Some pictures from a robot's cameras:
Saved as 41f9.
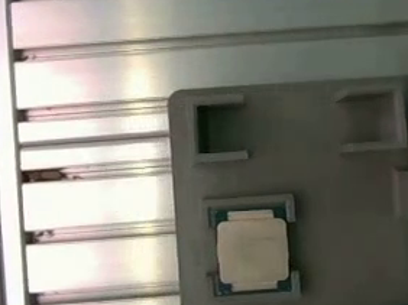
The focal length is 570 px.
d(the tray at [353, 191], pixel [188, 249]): 11 centimeters
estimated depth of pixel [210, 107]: 37 centimeters
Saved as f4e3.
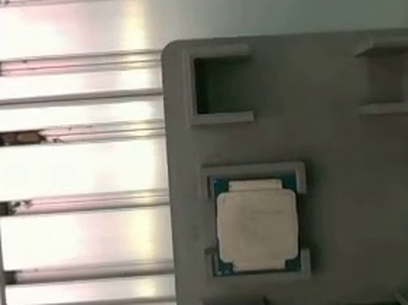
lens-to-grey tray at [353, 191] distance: 32 centimeters
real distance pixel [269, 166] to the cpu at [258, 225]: 3 centimeters
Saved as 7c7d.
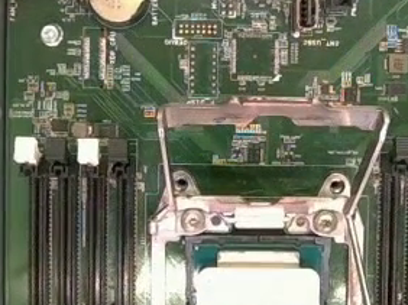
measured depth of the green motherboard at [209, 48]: 20 centimeters
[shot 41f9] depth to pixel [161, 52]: 37 centimeters
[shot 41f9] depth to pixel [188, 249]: 37 centimeters
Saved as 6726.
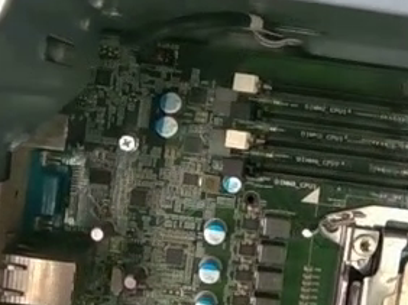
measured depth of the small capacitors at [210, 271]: 22 centimeters
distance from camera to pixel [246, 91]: 20 centimeters
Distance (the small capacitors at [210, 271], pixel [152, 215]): 3 centimeters
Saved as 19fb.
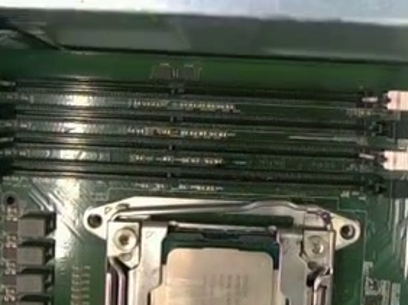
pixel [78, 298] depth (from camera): 22 centimeters
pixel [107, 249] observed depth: 22 centimeters
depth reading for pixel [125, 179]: 22 centimeters
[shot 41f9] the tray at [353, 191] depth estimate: 37 centimeters
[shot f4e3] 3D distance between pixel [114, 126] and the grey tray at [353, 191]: 14 centimeters
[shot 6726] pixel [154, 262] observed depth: 23 centimeters
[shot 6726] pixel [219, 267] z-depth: 23 centimeters
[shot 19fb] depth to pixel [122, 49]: 21 centimeters
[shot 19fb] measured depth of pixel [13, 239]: 22 centimeters
